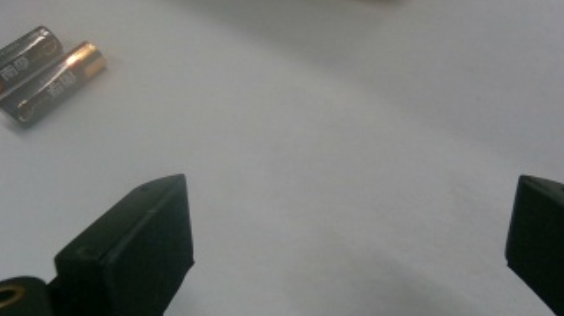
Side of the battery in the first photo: left.
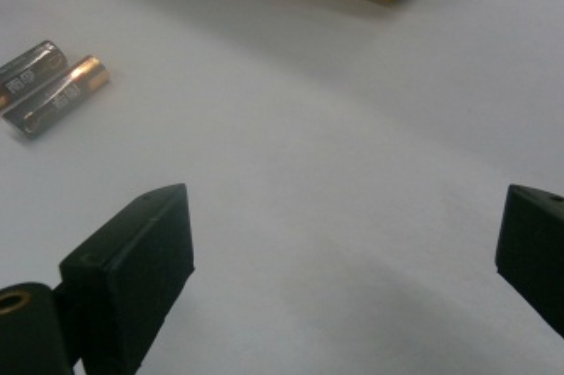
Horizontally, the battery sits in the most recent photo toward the left.
